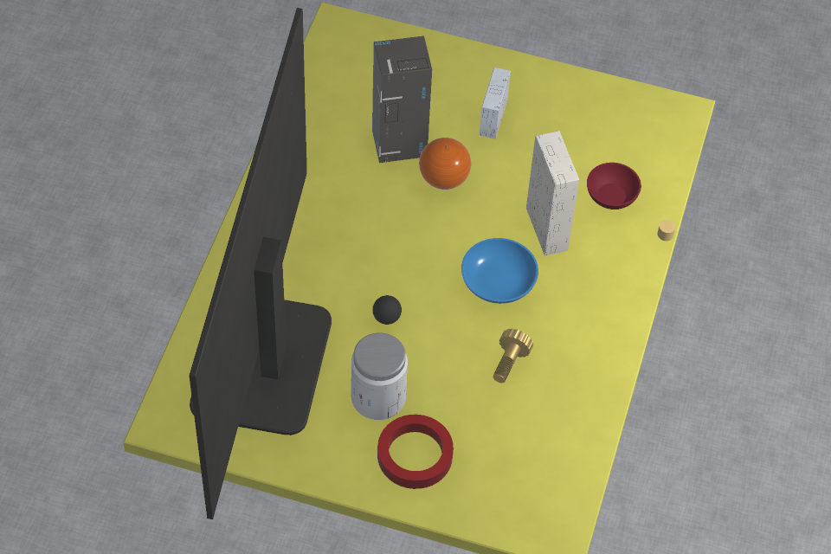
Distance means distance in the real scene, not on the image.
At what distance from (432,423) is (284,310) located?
0.263 meters

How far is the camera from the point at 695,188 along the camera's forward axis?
3.962m

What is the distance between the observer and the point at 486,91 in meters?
3.044

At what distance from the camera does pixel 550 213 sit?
2.871m

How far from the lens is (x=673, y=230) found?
2.966m

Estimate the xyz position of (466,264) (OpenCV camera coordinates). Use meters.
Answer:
(0.075, -0.019, 2.919)

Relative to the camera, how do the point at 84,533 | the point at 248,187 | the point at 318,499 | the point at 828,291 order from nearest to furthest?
the point at 248,187
the point at 318,499
the point at 84,533
the point at 828,291

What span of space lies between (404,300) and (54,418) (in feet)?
3.248

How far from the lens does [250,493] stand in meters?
3.541

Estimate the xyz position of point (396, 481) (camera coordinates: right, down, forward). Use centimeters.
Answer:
(-2.6, 28.5, 272.5)

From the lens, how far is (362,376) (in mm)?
2708

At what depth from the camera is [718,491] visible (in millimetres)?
3572

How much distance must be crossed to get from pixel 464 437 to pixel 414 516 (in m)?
0.145

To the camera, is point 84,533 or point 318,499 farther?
point 84,533

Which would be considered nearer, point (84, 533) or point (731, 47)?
point (84, 533)

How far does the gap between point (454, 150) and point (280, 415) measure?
50.3 centimetres

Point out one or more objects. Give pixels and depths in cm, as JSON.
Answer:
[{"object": "box", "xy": [401, 98], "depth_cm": 292.6}, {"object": "bowl", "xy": [614, 185], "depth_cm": 303.2}]

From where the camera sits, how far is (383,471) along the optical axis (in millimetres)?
2738
